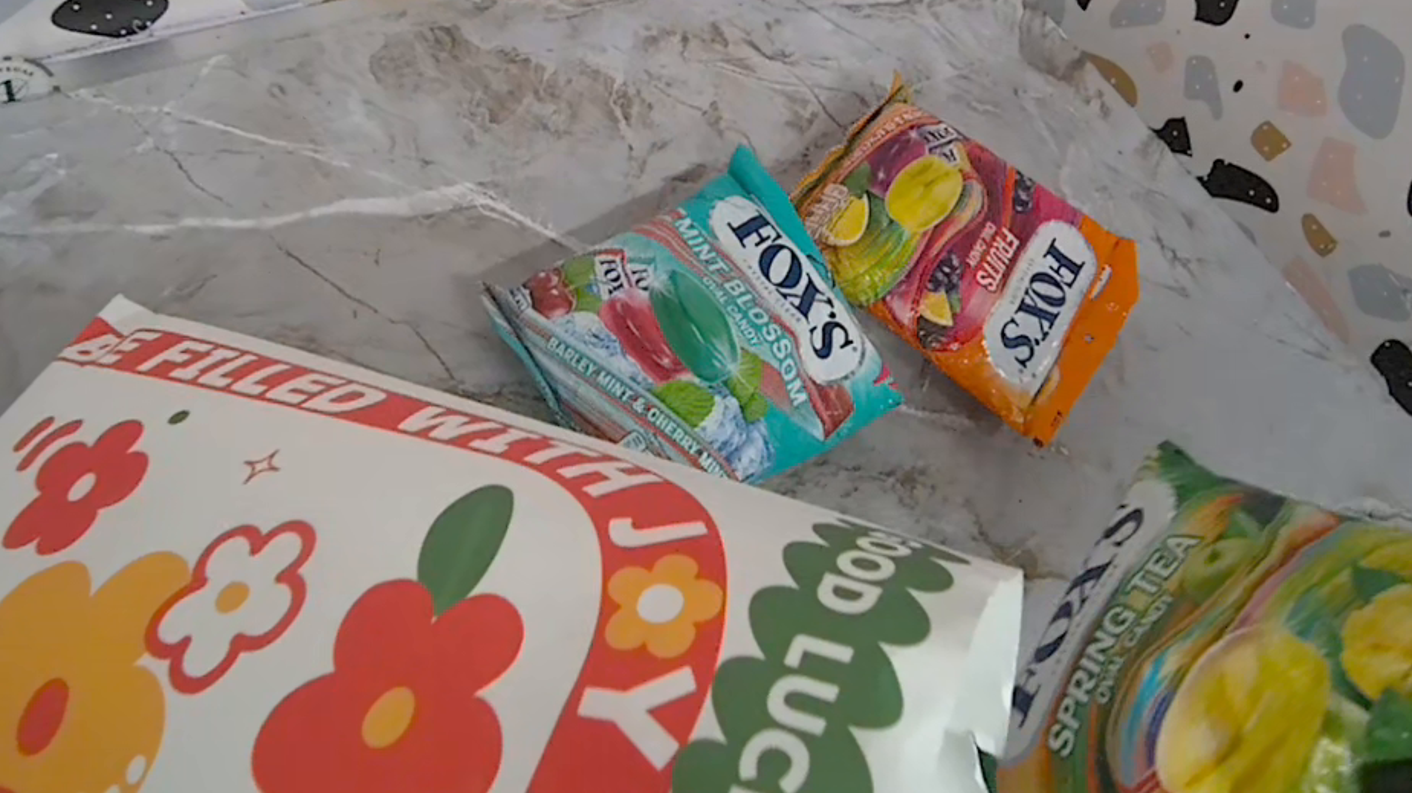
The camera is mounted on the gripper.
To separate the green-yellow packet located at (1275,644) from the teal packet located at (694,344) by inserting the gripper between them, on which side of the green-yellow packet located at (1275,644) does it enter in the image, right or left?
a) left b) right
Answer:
a
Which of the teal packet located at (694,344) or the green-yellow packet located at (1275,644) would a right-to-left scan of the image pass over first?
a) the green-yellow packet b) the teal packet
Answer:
a
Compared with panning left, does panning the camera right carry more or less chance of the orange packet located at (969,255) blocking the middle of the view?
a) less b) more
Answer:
b
